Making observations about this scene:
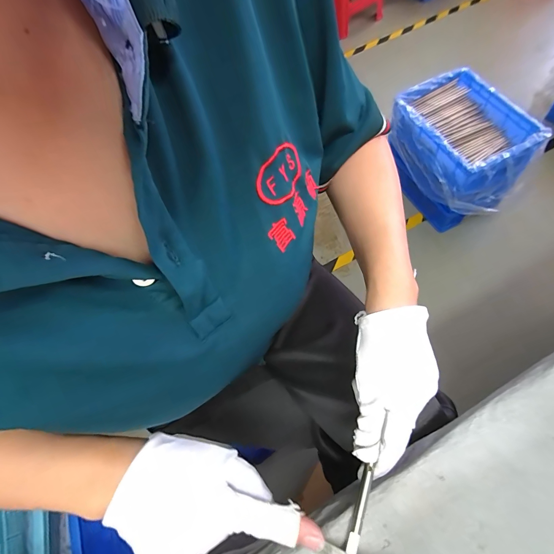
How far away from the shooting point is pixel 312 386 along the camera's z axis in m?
0.354

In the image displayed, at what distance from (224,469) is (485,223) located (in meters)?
1.340

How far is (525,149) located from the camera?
0.902m

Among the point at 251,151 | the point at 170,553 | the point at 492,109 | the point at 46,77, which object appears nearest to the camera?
the point at 46,77

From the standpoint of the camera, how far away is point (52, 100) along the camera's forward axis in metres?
0.145

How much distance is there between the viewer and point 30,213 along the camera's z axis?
0.151 metres

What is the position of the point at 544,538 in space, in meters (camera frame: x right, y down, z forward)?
(0.181, 0.178, 0.191)

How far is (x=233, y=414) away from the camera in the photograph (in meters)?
0.394

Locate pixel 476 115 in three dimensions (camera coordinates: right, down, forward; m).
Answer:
(0.650, -0.520, 0.997)

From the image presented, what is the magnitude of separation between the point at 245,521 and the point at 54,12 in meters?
0.286

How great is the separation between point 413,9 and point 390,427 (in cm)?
223.4

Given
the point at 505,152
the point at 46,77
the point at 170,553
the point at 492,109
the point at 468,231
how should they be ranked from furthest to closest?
the point at 468,231
the point at 492,109
the point at 505,152
the point at 170,553
the point at 46,77

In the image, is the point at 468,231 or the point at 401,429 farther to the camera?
the point at 468,231

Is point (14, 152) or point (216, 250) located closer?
point (14, 152)

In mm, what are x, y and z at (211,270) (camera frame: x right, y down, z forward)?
(-39, -3, 201)

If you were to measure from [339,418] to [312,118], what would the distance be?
27.7 cm

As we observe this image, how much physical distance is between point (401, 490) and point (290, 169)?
24.3cm

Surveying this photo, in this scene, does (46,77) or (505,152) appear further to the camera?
(505,152)

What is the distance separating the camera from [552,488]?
20.3cm

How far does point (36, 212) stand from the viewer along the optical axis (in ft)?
0.499

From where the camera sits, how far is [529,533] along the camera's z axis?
0.638ft

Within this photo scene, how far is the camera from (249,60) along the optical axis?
18.4 centimetres

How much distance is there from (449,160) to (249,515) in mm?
1044
